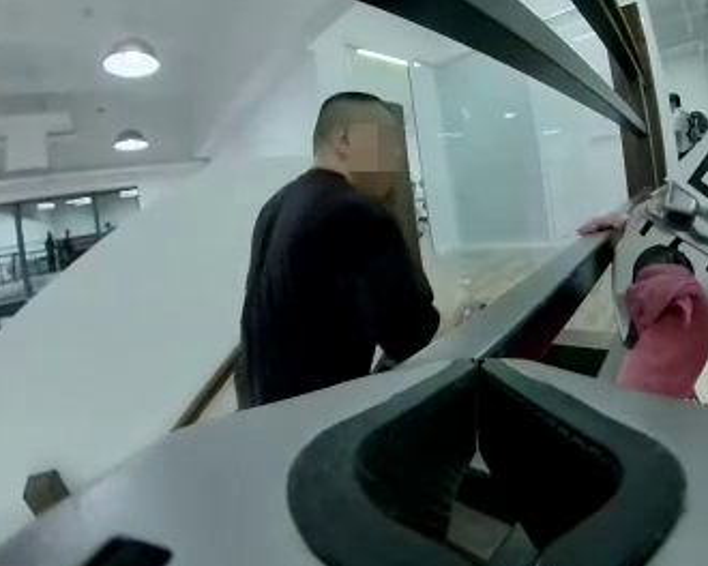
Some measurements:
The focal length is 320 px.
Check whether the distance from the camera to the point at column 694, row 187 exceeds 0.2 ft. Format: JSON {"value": true}
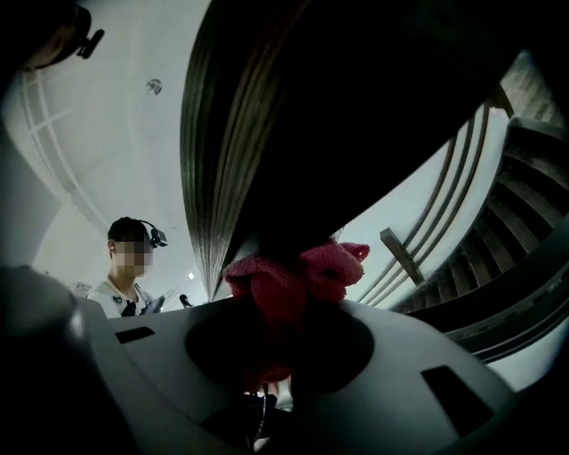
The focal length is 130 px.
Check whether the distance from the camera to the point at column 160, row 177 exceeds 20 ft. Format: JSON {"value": false}
